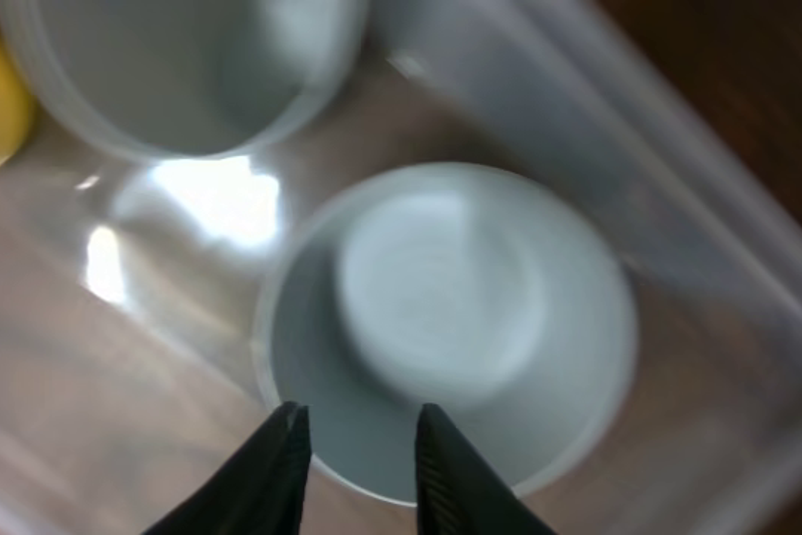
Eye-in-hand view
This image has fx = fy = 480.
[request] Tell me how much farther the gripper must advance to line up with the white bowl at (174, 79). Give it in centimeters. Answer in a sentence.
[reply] Depth-wise, along the approach, the white bowl at (174, 79) lies in front of the fingers by 13 cm.
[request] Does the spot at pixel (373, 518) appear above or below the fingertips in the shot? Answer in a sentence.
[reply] In the shot, the spot at pixel (373, 518) is below the fingertips.
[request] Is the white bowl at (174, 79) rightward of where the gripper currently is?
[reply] No.
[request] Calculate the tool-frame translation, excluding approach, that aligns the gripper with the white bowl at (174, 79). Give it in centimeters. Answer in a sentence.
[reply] Aligning the claw with the white bowl at (174, 79) in the gripper frame takes 7 cm left and 6 cm up.
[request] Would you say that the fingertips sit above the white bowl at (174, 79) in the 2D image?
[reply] No.
